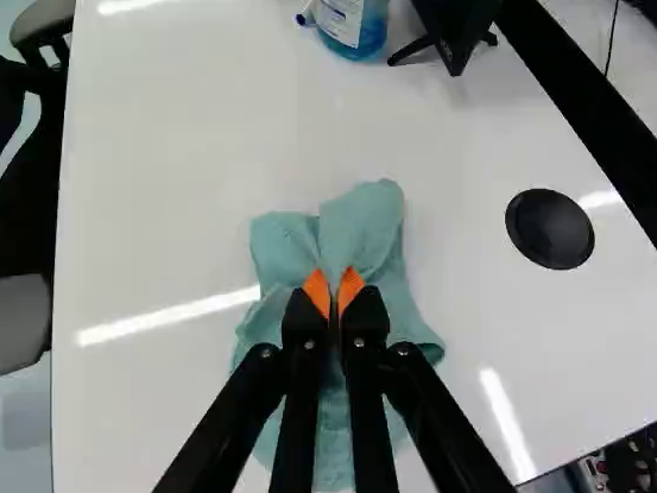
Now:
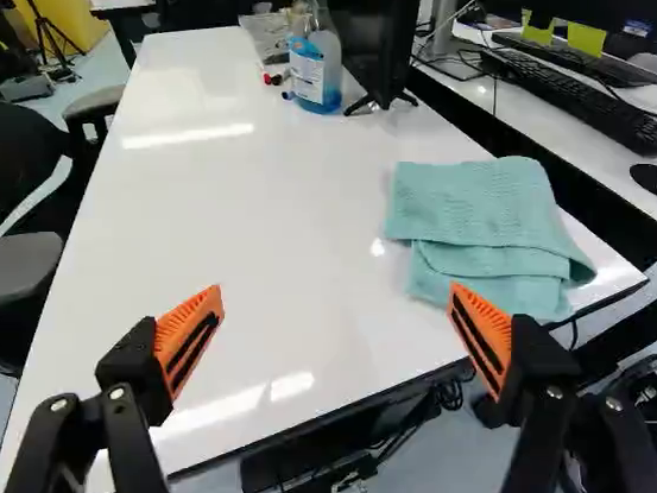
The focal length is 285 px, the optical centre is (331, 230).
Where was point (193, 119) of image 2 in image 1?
[175, 72]
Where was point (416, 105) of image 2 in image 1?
[495, 45]
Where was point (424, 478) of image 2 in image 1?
hidden
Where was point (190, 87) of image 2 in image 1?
out of view
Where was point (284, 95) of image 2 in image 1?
[299, 19]
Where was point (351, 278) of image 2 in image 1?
hidden
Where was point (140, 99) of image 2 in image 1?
[99, 26]
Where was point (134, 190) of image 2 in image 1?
[118, 216]
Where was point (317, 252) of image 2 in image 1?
hidden
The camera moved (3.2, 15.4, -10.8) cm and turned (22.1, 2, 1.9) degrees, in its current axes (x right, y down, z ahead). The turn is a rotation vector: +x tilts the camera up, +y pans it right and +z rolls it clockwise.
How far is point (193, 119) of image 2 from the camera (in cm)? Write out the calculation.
In image 1: (175, 72)
Lens distortion: small
Corrected for the turn = (175, 72) rotated by (-22.1, -2, -1.9) degrees = (178, 199)
Disparity in y = 199 - 119 = 80 px
Pixels from centre = 199 - 230 = -31 px
Depth = (focal length * move down - pixels from centre * move ahead) / disparity = (285 * 15.4 - (-31) * (-10.8)) / 80 = (4389 - 334.8) / 80 = 4054.2 / 80 = 50.7 cm
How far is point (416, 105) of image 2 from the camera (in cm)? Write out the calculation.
In image 1: (495, 45)
Lens distortion: small
Corrected for the turn = (495, 45) rotated by (-22.1, -2, -1.9) degrees = (456, 173)
Disparity in y = 173 - 105 = 68 px
Pixels from centre = 173 - 230 = -57 px
Depth = (focal length * move down - pixels from centre * move ahead) / disparity = (285 * 15.4 - (-57) * (-10.8)) / 68 = (4389 - 615.6) / 68 = 3773.4 / 68 = 55.5 cm
